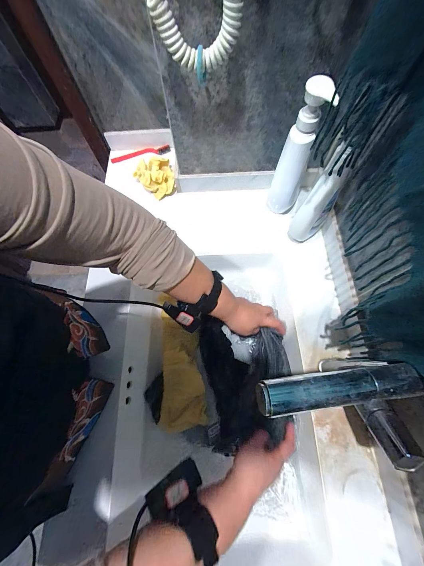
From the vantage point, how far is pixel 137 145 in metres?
0.639

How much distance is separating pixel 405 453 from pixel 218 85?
0.572 metres

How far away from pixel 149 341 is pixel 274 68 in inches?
21.61

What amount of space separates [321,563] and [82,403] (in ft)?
1.394

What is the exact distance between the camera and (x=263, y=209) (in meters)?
0.600

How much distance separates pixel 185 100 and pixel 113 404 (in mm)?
562

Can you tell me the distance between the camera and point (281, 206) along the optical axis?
55.8 cm

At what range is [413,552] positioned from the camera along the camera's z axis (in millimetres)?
318

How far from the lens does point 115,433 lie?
41.4 cm

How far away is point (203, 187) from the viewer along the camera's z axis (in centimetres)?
59.1

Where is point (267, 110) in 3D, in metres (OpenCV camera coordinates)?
(0.102, -0.317, 0.428)

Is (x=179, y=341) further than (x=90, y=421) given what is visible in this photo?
Yes

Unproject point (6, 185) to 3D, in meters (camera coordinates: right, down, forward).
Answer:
(-0.159, -0.075, 0.179)

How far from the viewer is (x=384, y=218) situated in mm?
287

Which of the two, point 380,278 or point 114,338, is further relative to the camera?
point 114,338

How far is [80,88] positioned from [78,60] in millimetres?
55

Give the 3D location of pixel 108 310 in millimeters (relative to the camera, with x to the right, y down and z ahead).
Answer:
(-213, 57, 479)

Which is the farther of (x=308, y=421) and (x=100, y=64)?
(x=100, y=64)

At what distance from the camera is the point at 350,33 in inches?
13.18

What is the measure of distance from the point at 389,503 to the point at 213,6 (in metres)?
0.736

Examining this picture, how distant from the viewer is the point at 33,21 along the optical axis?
41.5 centimetres

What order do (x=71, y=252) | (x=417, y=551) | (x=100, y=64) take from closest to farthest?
(x=71, y=252), (x=417, y=551), (x=100, y=64)

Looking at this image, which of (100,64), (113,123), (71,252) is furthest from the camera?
(113,123)
